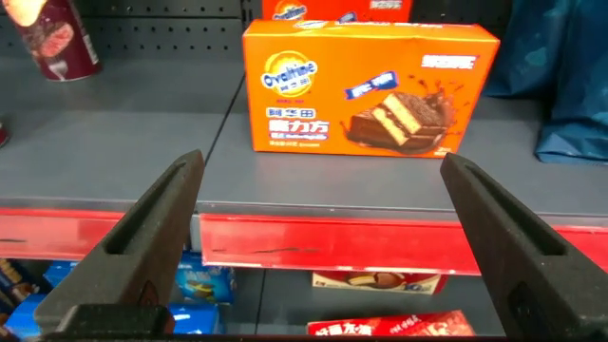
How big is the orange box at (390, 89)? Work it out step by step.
Physical span ≈ 18.1 cm
Opposite edges: (247, 85), (479, 92)
Apparent span = sqrt((479 - 247)^2 + (92 - 85)^2) = 232 px
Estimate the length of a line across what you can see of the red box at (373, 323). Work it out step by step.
Physical span ≈ 24.5 cm
Opposite edges: (309, 323), (468, 323)
Apparent span = 468 - 309 = 159 px
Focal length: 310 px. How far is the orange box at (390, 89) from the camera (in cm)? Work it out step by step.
Distance from the camera = focal length * physical span / apparent span = 310 * 18.1 / 232 = 24.2 cm
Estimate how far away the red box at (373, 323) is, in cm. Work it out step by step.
Distance from the camera = focal length * physical span / apparent span = 310 * 24.5 / 159 = 47.8 cm
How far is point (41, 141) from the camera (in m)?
0.297
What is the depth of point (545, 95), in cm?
35.9
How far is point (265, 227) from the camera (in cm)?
23.1
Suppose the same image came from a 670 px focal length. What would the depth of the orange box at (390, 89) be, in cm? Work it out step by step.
Distance from the camera = focal length * physical span / apparent span = 670 * 18.1 / 232 = 52.3 cm
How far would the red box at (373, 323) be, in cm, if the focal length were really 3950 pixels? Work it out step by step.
Distance from the camera = focal length * physical span / apparent span = 3950 * 24.5 / 159 = 608.6 cm
